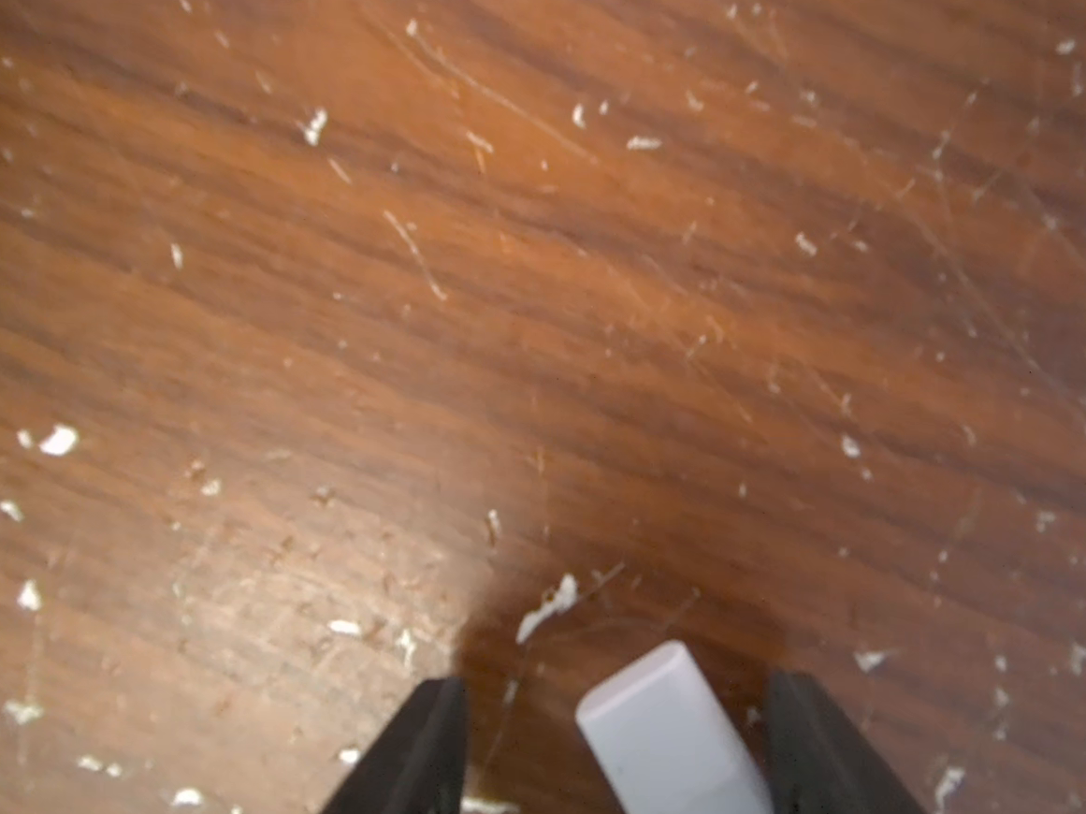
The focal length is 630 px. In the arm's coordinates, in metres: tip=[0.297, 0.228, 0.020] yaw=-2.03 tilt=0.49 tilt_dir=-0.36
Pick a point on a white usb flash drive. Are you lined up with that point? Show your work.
White usb flash drive: at (685, 777)
Going straight down, the gripper lands at: (613, 722)
Error right in the image ≈ 0.012 m
Error up in the image ≈ -0.008 m
Image right, in the arm's axes = (cos(yaw), sin(yaw)) = (cos(-2.03), sin(-2.03)) = (-0.443, -0.896)
Image up, in the arm's axes = (-sin(yaw), cos(yaw)) = (0.896, -0.443)
Move = error right · image right + error up · image up = 0.012 · (-0.443, -0.896) + (-0.008) · (0.896, -0.443) = (-0.012, -0.007) m
Goal = tip + move = (0.297, 0.228) + (-0.012, -0.007) = (0.285, 0.221) m
Length of the move = √((-0.012)² + (-0.007)²) = 0.014 m
Lined up (within 0.02 m)? 0.014 < 0.02, so yes
